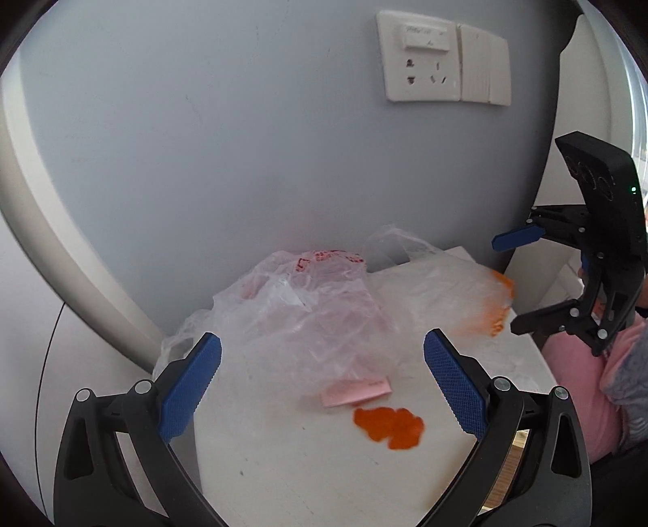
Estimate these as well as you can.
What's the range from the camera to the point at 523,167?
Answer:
24.3 centimeters.
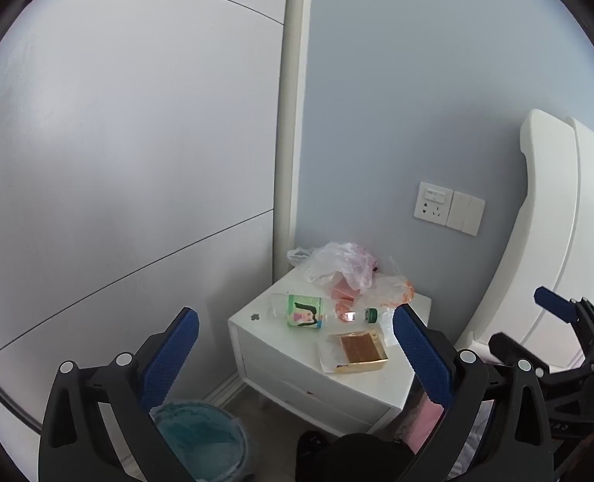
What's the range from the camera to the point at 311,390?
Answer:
42.7 centimeters.
